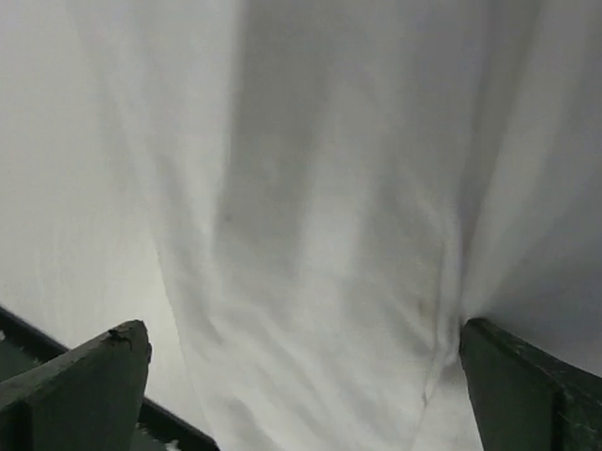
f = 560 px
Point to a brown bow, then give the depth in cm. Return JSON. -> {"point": null, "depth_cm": null}
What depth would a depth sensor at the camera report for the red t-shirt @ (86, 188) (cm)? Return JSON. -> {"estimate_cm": null}
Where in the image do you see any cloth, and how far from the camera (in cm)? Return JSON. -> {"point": [351, 246], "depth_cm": 15.6}
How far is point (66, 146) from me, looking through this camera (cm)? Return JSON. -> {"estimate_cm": 19.7}
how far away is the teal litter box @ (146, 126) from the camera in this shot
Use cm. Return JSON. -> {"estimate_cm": null}
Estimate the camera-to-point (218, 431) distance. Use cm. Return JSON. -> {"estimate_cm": 21.9}
